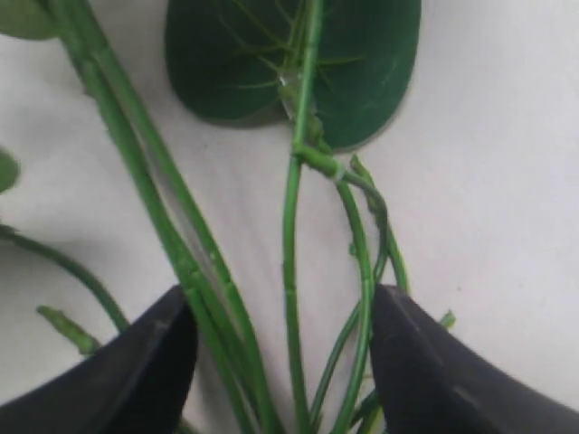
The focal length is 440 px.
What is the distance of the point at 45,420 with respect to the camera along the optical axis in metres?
0.060

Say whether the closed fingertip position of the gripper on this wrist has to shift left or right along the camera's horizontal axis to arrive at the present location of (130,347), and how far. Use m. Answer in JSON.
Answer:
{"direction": "left", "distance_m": 0.029}

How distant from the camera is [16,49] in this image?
0.407 feet

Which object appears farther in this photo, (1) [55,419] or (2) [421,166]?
(2) [421,166]

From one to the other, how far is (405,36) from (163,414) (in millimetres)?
123

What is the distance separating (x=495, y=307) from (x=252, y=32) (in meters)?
0.118

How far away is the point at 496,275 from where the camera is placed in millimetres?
150

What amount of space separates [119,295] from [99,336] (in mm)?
13

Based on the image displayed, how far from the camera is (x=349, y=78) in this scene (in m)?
0.137

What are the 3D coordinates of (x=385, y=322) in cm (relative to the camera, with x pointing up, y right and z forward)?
(-2.9, 2.3, 10.5)

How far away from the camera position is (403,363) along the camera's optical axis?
0.308ft

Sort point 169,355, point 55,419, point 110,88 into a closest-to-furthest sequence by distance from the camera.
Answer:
point 55,419
point 169,355
point 110,88

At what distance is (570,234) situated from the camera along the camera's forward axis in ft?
0.505

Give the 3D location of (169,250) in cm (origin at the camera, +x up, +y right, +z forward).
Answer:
(-1.5, -3.4, 12.7)

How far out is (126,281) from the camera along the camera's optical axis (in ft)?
0.425

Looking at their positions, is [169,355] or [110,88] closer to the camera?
[169,355]

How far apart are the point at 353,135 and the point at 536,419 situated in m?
0.092

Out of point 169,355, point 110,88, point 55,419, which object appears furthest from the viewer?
point 110,88

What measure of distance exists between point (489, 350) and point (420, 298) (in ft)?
0.101

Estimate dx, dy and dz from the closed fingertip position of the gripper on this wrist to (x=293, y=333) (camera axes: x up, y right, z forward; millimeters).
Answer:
(-9, 2, 15)

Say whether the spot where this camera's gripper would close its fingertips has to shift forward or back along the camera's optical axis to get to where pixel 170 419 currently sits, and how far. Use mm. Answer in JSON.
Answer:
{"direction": "back", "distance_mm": 24}

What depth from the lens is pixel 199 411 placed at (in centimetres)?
13.2

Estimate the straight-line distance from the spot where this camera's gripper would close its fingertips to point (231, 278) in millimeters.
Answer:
22

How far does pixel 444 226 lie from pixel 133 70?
108 mm

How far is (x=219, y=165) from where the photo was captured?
0.134 metres

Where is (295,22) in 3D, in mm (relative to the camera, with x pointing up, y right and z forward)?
(52, 2, 131)

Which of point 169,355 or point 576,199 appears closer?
point 169,355
